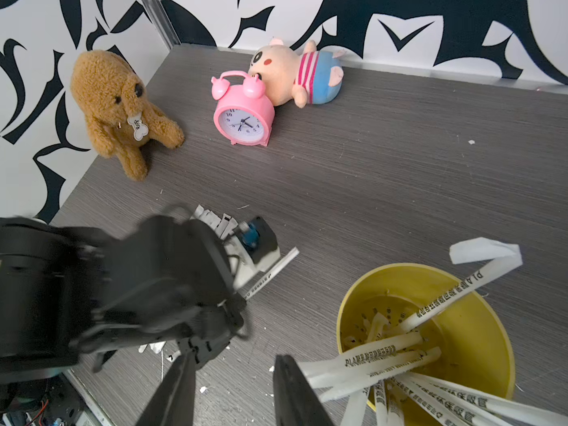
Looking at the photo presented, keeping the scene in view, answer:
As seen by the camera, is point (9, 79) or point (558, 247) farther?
point (9, 79)

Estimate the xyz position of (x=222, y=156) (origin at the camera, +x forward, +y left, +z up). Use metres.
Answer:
(0.534, 0.128, 0.105)

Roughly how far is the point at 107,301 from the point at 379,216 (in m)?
0.379

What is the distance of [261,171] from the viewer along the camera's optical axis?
1.653 feet

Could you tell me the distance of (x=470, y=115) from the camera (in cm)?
47.7

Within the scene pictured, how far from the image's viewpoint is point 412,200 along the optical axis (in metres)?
0.438

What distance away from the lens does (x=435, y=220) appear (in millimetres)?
422

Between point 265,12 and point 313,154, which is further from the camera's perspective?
point 265,12

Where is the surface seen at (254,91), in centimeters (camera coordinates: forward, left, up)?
(43.0, 5.1, 17.9)

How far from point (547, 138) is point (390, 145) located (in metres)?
0.190

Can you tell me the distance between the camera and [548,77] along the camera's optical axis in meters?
0.476

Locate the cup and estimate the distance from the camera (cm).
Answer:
(488, 346), 24.1 cm

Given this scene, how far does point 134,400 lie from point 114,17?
0.759m

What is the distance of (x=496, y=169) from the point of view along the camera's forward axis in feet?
1.434

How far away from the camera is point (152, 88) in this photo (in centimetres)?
67.3

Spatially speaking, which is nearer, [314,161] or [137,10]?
[314,161]

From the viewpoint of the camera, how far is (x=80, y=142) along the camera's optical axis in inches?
24.14

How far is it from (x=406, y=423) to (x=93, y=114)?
1.733 feet
